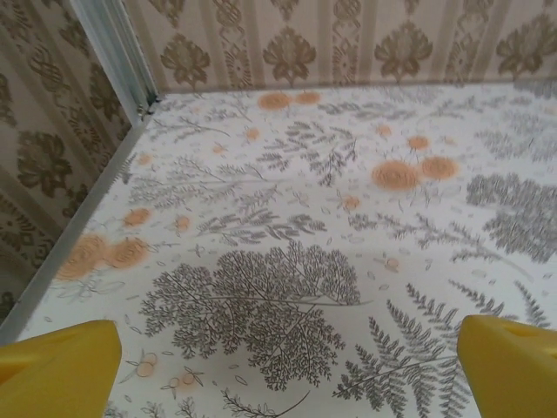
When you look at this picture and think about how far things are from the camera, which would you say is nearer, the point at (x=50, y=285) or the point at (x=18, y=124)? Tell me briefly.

The point at (x=50, y=285) is nearer.

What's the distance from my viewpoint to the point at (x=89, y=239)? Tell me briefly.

Roughly 295 mm from the viewpoint.

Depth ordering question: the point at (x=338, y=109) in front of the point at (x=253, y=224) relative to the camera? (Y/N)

N

